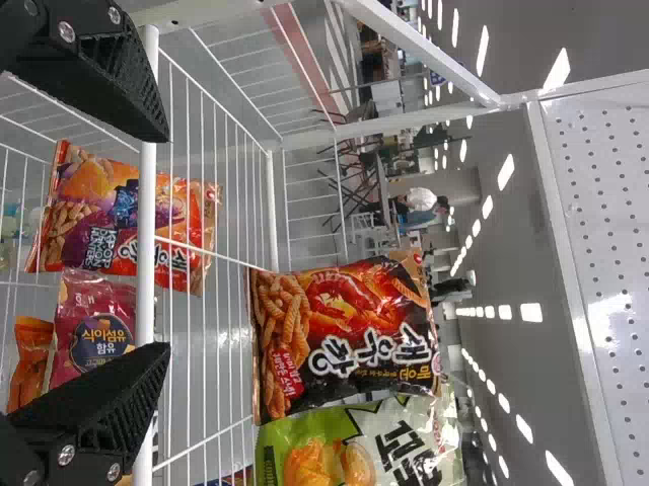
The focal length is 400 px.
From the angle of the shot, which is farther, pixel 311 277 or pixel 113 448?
pixel 311 277

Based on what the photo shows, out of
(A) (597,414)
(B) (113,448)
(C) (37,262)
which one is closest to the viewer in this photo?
(B) (113,448)

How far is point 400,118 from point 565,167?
207 mm

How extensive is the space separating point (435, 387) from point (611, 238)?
0.842 ft

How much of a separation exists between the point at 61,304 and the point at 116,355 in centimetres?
7.9

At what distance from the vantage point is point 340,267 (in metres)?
0.451

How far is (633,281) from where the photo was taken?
1.400 feet

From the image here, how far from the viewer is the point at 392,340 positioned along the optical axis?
42.2 centimetres

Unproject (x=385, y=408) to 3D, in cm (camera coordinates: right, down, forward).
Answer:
(6.2, 18.4, 43.4)

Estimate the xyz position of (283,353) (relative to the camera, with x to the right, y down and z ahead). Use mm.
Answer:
(-48, 119, 417)

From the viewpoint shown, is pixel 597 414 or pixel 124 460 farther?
pixel 597 414

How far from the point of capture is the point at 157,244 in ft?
1.717

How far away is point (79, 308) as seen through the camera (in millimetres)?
424

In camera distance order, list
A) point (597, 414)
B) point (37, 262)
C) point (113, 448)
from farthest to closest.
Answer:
1. point (37, 262)
2. point (597, 414)
3. point (113, 448)

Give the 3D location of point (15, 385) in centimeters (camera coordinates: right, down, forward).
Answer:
(-33.5, 15.5, 42.4)

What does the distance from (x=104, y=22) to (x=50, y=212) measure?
48.9 centimetres

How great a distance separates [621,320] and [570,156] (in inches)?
7.59

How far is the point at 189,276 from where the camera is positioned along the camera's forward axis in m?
0.536

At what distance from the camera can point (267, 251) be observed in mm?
533

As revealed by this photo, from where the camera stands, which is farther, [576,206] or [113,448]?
[576,206]

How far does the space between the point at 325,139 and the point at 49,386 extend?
42.8 cm

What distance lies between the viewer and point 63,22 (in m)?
0.099

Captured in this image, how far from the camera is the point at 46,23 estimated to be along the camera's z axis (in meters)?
0.095
